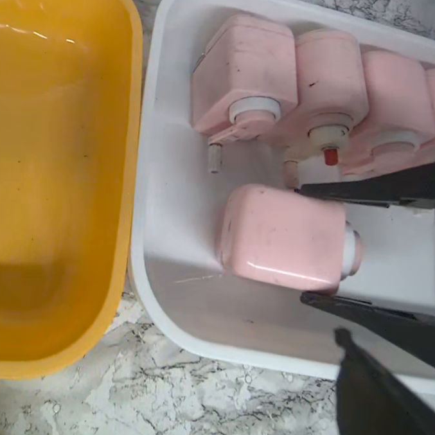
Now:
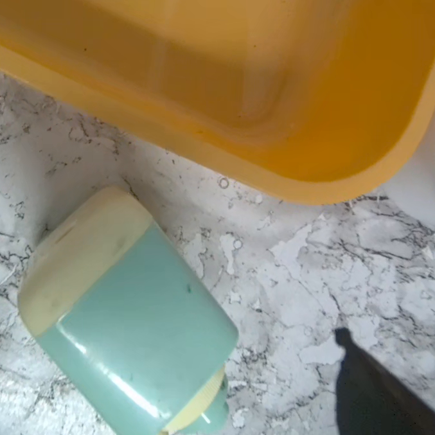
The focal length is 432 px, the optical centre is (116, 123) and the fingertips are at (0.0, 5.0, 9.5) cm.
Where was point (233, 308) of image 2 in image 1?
out of view
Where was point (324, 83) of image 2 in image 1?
[87, 250]
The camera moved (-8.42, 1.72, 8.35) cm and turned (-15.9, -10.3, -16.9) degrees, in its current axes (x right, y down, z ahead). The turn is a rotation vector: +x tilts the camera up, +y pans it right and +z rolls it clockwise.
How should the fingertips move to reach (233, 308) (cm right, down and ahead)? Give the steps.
Match in image 1: out of view, so can't triangulate
Depth by eye ≈ 22.2 cm
Right of the camera ≈ 6.0 cm
Down from the camera ≈ 8.9 cm
Offset = (right, down, depth) - fingertips = (6.0, 8.9, 22.2) - (0.0, 5.0, 9.5) = (6.0, 3.9, 12.7) cm
Would the fingertips close on that exact spot? no
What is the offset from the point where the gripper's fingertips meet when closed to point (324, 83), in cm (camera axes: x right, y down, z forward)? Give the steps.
Match in image 1: (87, 250)
Lens distortion: small
Corrected for the turn = (87, 250) rotated by (15.9, 10.3, 16.9) degrees = (147, 126)
Disparity in x = 147 - 324 = -177 px
Pixels from centre = 147 - 116 = 31 px
Depth = (focal length × move right - pixels from centre × move ahead) / disparity = (432 × (-8.42) - 31 × 8.35) / (-177) = (-3637.44 - 258.85) / (-177) = -3896.29 / (-177) = 22.0 cm
Right of the camera = (x - centre x) × depth / focal length = (324 - 116) × 22.0 / 432 = 10.6 cm
Down from the camera = (y - centre y) × depth / focal length = (83 - 123) × 22.0 / 432 = -2.0 cm
Offset = (right, down, depth) - fingertips = (10.6, -2.0, 22.0) - (0.0, 5.0, 9.5) = (10.6, -7.0, 12.5) cm
Would the fingertips close on that exact spot? no
